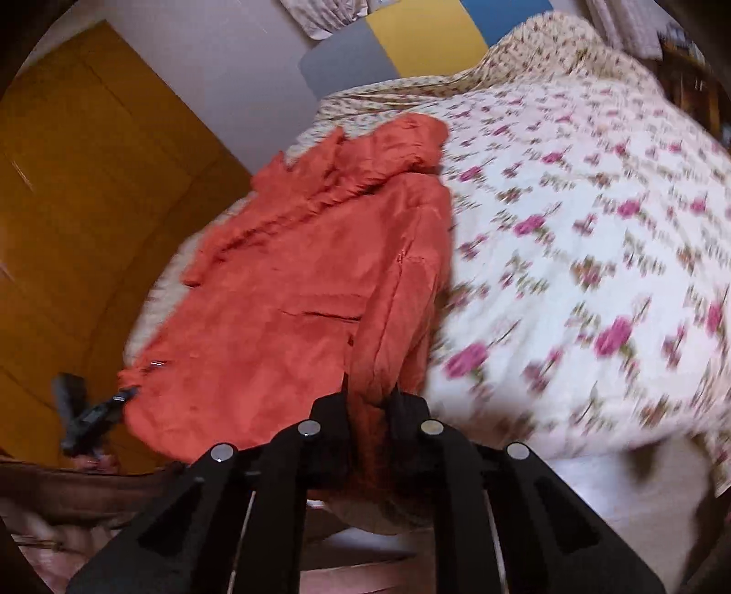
3D dist the jacket at (302, 283) to the point at (318, 119): 1130 mm
lens-to-point at (170, 510) distance: 41 mm
farther from camera (the jacket at (302, 283) vs the quilt at (594, 238)): the jacket
the point at (448, 121) depth estimate: 403 mm
range to the point at (234, 82): 1164 mm
